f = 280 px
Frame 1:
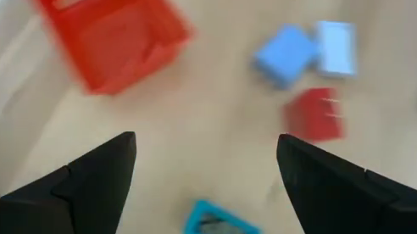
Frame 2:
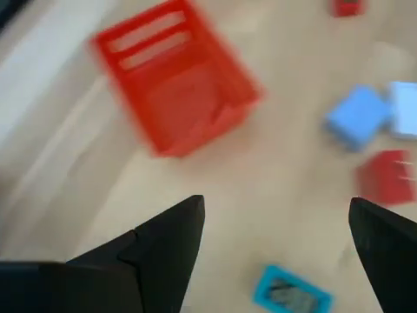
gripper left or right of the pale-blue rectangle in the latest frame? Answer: left
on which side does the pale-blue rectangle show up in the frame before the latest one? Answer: right
